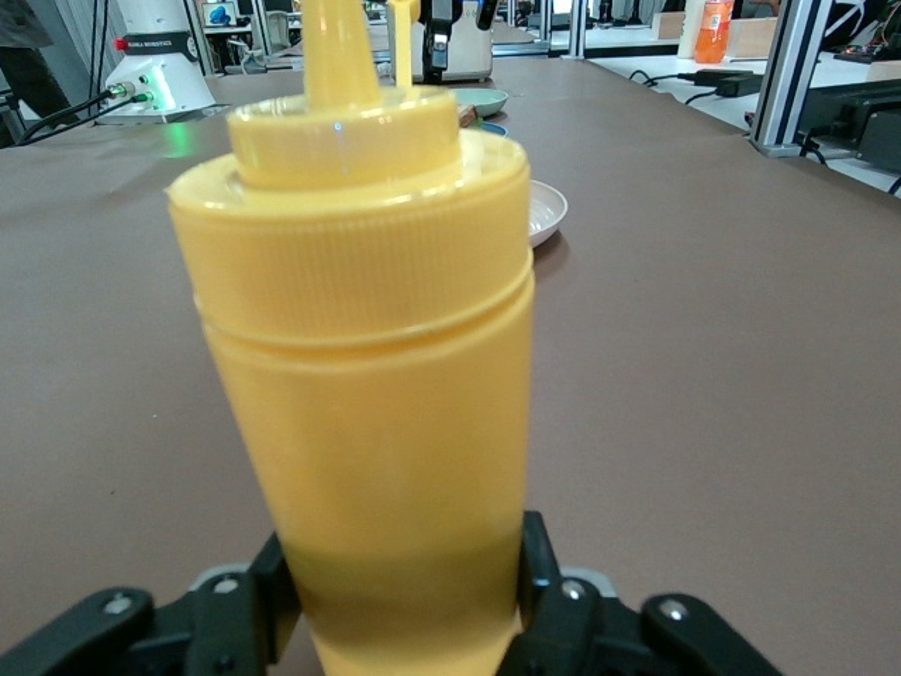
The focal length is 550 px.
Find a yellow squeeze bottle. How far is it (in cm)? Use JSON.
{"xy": [355, 247], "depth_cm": 6.4}
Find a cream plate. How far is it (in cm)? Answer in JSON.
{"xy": [549, 204], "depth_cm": 51.6}
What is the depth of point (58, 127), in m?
1.082
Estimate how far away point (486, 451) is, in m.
0.087
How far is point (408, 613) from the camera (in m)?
0.102
